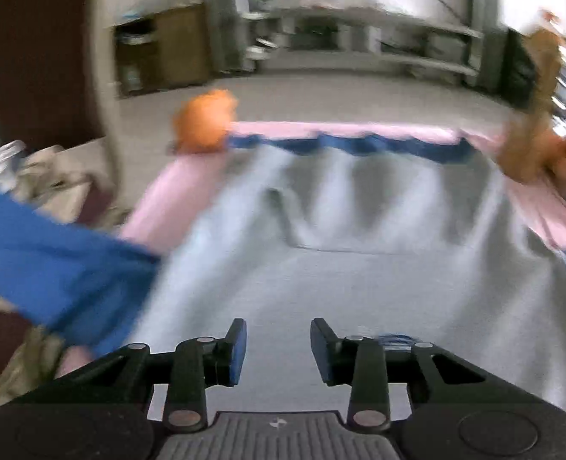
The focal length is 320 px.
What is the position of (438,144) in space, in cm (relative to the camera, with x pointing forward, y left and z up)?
(47.4, -26.1, 14.7)

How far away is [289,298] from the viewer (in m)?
0.287

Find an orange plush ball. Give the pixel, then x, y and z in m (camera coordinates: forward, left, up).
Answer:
[204, 121], at (0.460, 0.120, 0.168)

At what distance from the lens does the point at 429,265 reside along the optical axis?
0.987 feet

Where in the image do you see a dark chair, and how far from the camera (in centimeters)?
(43, 49), 34.4 centimeters

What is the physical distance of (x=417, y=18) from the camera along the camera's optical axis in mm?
1613

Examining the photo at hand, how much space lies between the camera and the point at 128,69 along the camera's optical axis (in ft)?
6.475

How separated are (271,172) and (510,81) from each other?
2246mm

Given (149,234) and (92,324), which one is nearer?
(92,324)

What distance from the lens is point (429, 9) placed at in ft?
5.453

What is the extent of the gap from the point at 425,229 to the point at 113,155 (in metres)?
0.448

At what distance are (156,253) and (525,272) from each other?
41.3 cm

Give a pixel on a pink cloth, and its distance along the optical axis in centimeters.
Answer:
(174, 189), 43.0 centimeters

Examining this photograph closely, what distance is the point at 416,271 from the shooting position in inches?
11.64

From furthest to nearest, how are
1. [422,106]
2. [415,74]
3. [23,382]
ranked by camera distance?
[415,74] → [422,106] → [23,382]

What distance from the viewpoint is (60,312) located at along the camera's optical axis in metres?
0.279

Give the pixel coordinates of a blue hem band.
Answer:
[353,145]

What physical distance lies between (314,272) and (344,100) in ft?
5.019

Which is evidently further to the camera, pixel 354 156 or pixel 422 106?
pixel 422 106

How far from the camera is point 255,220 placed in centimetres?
36.5

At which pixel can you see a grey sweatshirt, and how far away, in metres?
[362,257], 0.316 metres

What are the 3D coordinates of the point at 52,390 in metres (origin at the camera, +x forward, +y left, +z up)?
(0.057, 0.059, -0.040)
